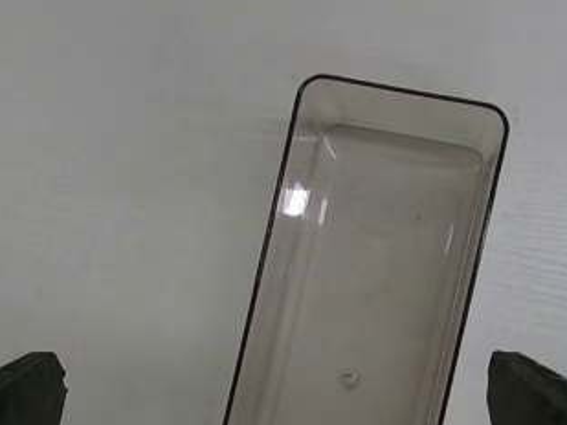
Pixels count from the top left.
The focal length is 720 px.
Less than 62 centimetres between the lens and pixel x=193, y=206? -> yes
From where this photo was taken, how far away is pixel x=233, y=83? Round it. -> 34 centimetres
depth of pixel x=65, y=46
Round it. -> 36 centimetres
